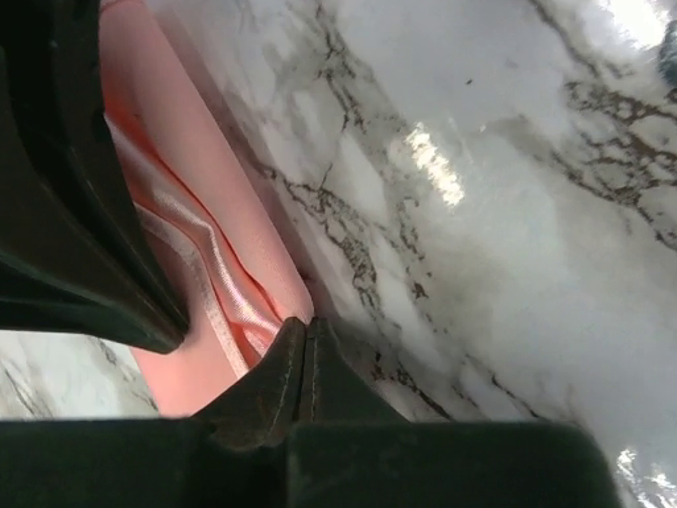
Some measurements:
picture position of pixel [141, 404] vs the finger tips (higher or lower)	lower
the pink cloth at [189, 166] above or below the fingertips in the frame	above
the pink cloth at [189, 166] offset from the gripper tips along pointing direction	3.8 cm
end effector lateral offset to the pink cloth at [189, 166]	left 3.5 cm
